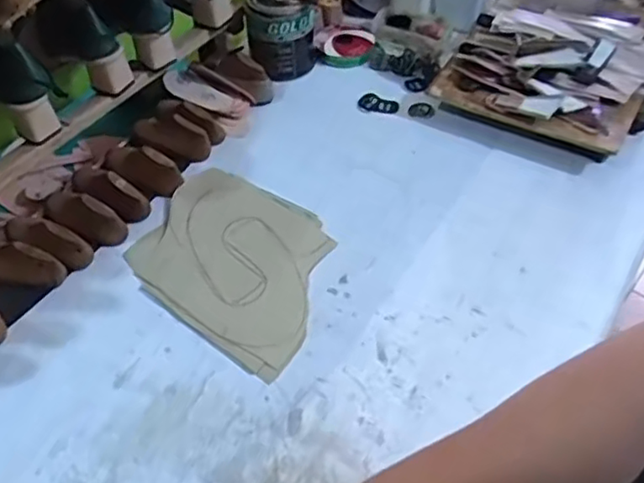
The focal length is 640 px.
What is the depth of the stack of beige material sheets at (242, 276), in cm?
81.1
